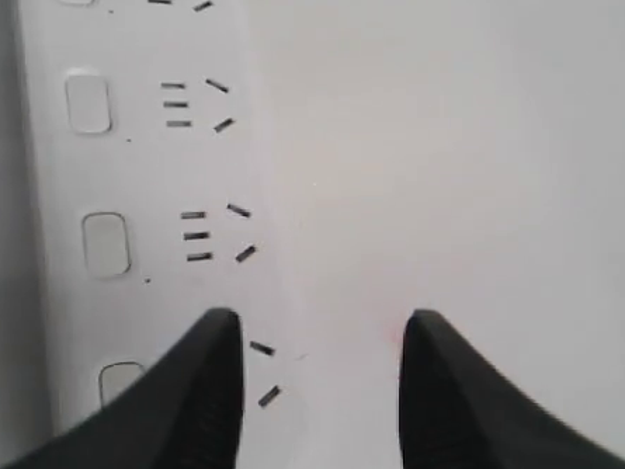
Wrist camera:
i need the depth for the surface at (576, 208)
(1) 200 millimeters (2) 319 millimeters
2
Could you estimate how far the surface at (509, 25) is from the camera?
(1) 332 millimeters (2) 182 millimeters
1
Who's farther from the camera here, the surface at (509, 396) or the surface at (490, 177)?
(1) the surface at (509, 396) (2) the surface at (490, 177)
2
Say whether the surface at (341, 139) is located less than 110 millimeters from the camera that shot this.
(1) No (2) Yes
1
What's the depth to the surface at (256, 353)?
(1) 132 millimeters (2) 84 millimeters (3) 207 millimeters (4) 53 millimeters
3
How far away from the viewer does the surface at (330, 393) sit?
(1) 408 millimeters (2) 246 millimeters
2
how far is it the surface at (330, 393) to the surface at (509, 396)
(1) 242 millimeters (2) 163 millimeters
2
